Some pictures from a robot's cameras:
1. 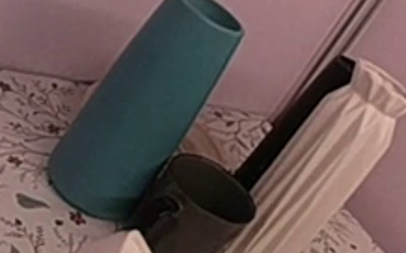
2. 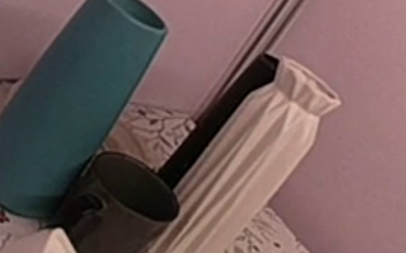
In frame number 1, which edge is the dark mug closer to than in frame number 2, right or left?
right
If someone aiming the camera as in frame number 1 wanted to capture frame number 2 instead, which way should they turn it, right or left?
right
